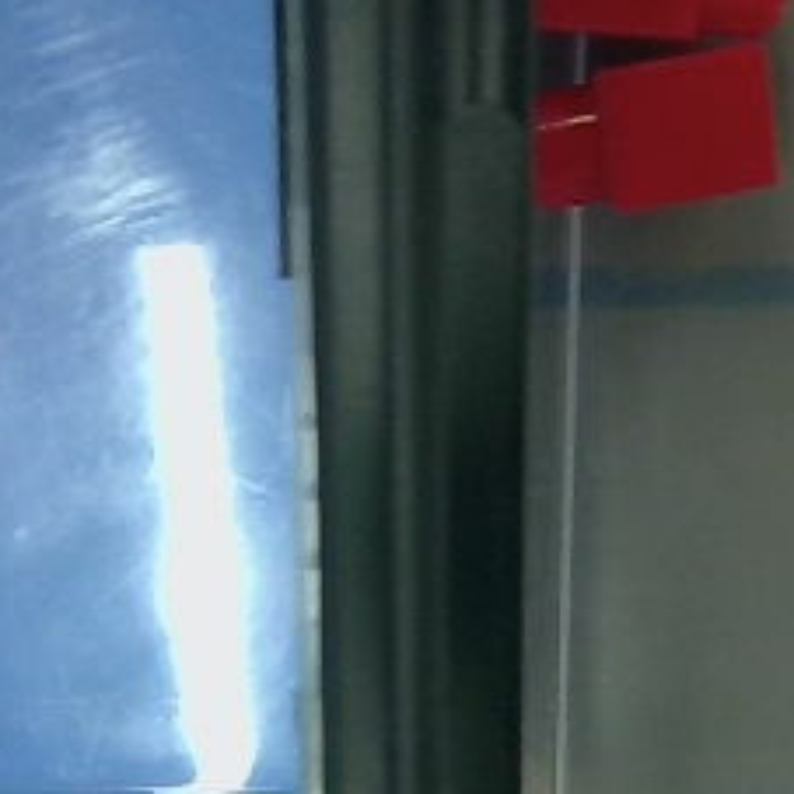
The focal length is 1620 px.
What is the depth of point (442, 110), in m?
0.232
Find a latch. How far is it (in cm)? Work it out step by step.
Location: (414, 466)
Endpoints: (307, 440), (524, 435)
Span in pixels = sqrt((524 - 307)^2 + (440 - 435)^2) = 217 px
Physical span: about 3.3 cm
Distance = focal length * physical span / span in pixels = 1620 * 3.3 / 217 = 24.6 cm
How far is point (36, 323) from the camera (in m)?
0.410
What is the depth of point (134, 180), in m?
0.400
